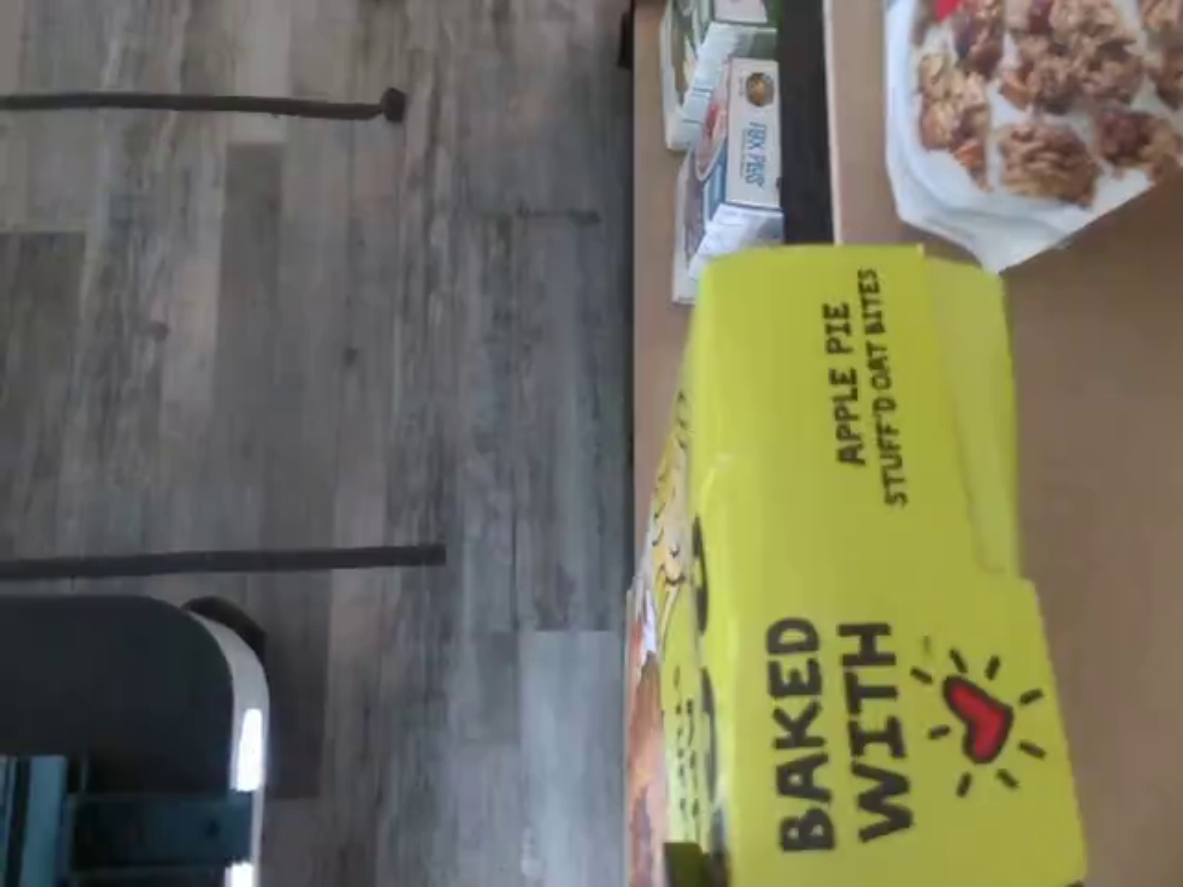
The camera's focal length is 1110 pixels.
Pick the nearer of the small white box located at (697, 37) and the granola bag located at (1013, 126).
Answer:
granola bag
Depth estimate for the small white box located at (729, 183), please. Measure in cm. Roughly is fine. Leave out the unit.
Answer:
85
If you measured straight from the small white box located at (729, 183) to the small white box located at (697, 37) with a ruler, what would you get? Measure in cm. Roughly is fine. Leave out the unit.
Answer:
16
